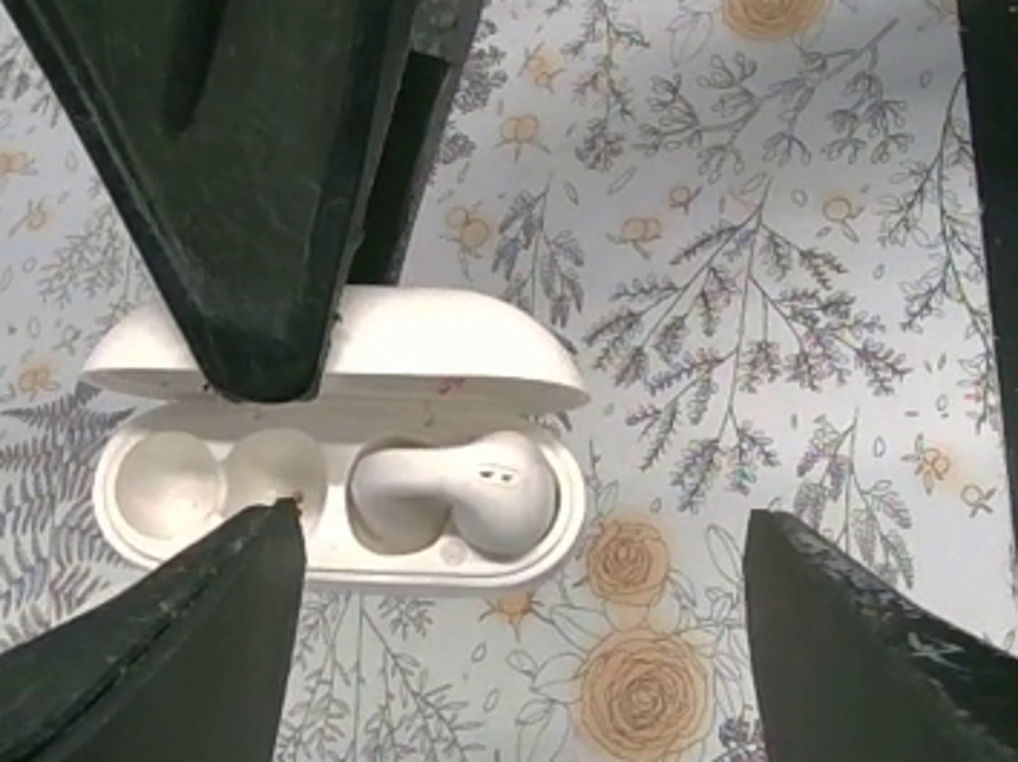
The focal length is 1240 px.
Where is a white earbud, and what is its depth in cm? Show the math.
Position in the image: (481, 484)
Edge pixels: (358, 517), (557, 487)
Span in the image = √((557 - 358)² + (517 - 487)²) = 201 px
Actual span ≈ 2.6 cm
Distance = focal length × actual span / span in the image = 1240 × 2.6 / 201 = 16.0 cm
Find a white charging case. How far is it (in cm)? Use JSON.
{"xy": [450, 369], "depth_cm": 15.0}
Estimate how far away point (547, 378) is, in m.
0.152
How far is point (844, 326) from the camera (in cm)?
39.9
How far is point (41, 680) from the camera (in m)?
0.090
